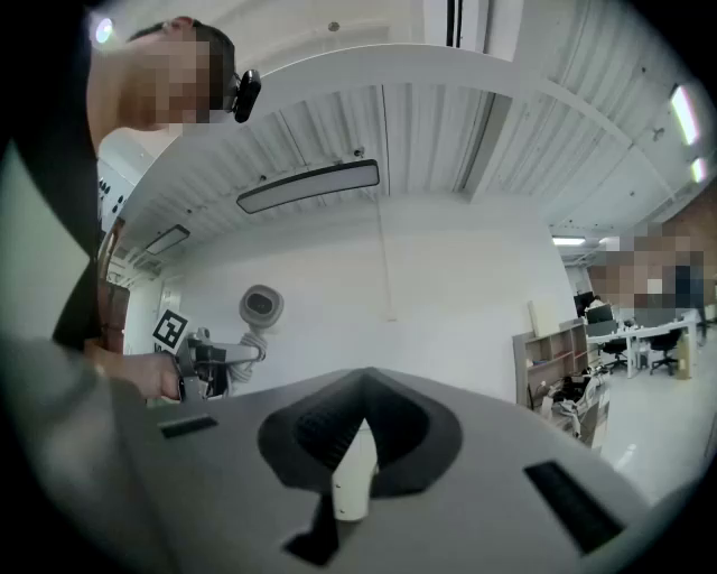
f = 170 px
Let me check the distance from point (375, 289) to the spot at (260, 306). Measure in m. Leave out the unit.
Answer:
1.2
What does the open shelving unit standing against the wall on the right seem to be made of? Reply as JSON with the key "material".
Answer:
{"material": "wood"}
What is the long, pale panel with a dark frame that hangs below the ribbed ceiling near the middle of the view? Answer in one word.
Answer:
Light
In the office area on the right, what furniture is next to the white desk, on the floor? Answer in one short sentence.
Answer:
Black office chairs are next to the white desk.
Which of point (289, 249) and the spot at (260, 306) is at the greater distance from the camera?
Answer:
point (289, 249)
What is the depth value of point (247, 233) in m? Leave out the unit.
Answer:
1.9
